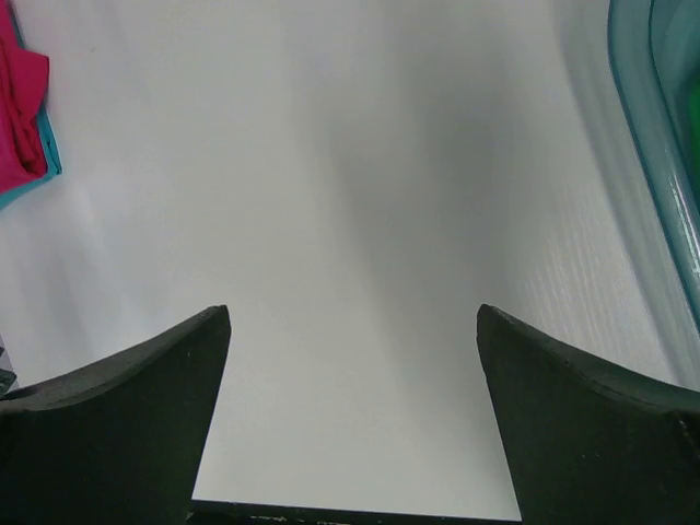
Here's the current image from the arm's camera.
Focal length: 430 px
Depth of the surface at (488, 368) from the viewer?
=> About 13.4 centimeters
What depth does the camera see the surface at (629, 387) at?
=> About 7.3 centimeters
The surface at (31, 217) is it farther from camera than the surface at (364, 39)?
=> Yes
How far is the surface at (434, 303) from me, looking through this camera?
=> About 32.5 centimeters
